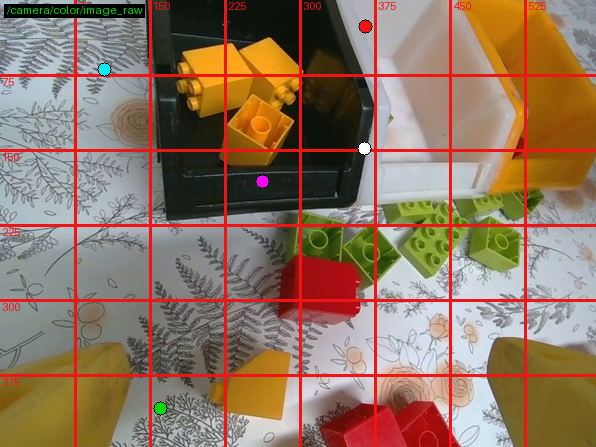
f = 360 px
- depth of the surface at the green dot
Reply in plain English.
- The camera is 186 millimetres from the surface at the green dot.
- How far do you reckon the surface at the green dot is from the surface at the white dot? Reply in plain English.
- I'd say 185 millimetres.
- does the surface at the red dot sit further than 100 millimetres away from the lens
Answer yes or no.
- Yes
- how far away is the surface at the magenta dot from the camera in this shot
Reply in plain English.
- Somewhere near 213 millimetres.
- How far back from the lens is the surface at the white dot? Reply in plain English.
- Close to 224 millimetres.
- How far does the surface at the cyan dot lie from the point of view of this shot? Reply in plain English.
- Roughly 254 millimetres from the viewpoint.
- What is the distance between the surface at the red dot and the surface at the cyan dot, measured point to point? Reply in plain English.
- My estimate is 216 millimetres.
